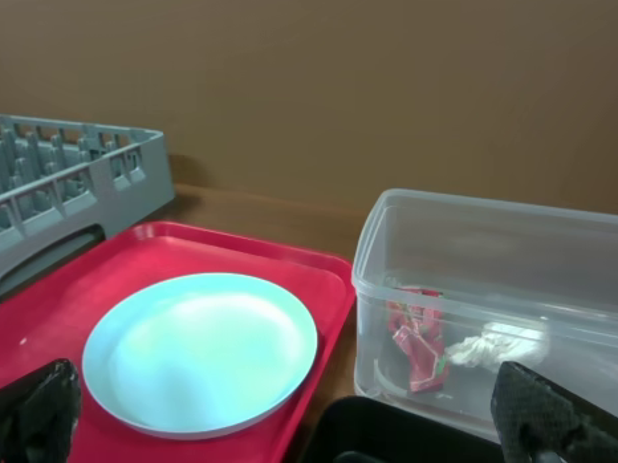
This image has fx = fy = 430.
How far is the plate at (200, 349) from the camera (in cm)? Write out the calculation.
Real size ≈ 17.9 cm
Edge pixels: (82, 356), (314, 356)
Size in the image = 314 - 82 = 232 px
Distance = focal length × real size / size in the image = 430 × 17.9 / 232 = 33.2 cm
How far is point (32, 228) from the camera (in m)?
0.442
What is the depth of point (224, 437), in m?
0.288
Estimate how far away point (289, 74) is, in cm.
58.7
